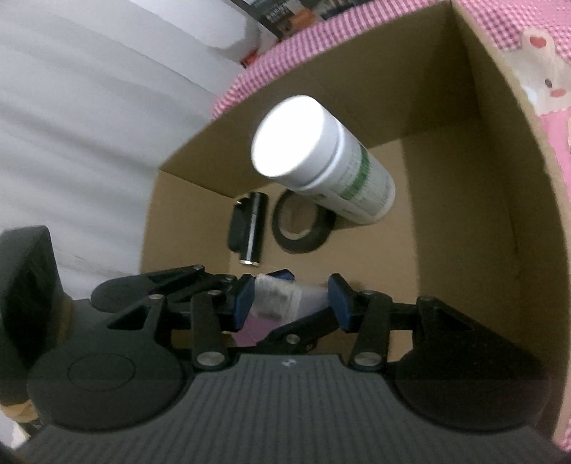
> How far does the camera sit from the surface at (218,61)?
A: 44.7 inches B: 23.4 inches C: 85.5 inches D: 12.2 inches
A
> I'd like the distance from the camera to the surface at (504,285).
A: 8.4 inches B: 5.6 inches
B
> Which of these two is further from the camera: the surface at (245,123), the surface at (109,130)?
A: the surface at (245,123) B: the surface at (109,130)
B
> what is distance between the surface at (211,383) and the surface at (298,242)
A: 17.8 inches B: 8.5 inches
B
> Pick the farther one: the surface at (298,242) or the surface at (247,65).
A: the surface at (247,65) B: the surface at (298,242)
A
> the camera and the surface at (211,383) more than 3.1 inches apart?
A: Yes B: No
B
